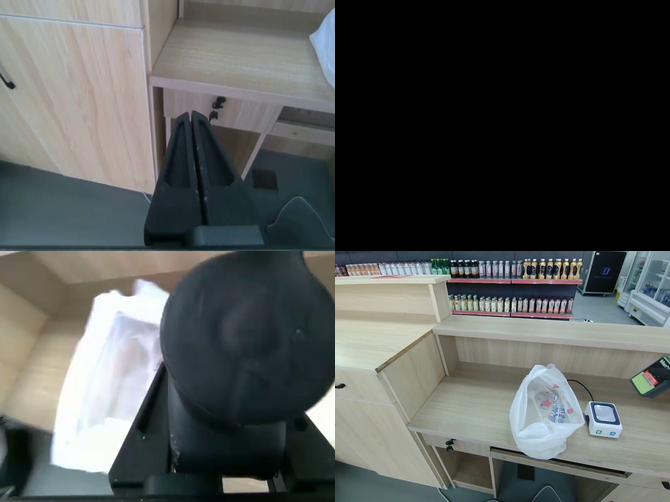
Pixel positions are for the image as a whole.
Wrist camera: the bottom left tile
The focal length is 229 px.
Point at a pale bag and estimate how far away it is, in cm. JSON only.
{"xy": [102, 390], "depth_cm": 49.0}
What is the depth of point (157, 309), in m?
0.399
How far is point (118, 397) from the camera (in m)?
0.498
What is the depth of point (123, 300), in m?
0.389
